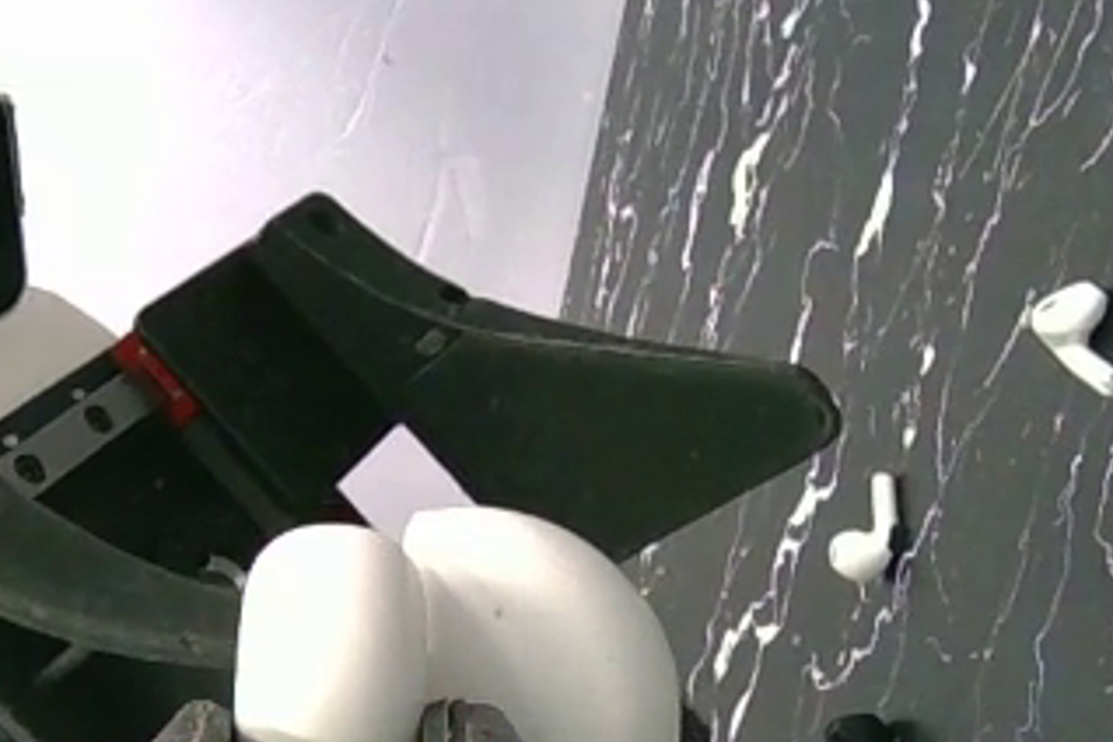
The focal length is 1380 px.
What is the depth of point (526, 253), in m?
0.828
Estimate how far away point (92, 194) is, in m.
0.790
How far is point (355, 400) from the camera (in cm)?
28.5
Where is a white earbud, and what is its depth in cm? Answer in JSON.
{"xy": [1065, 320], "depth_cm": 31.5}
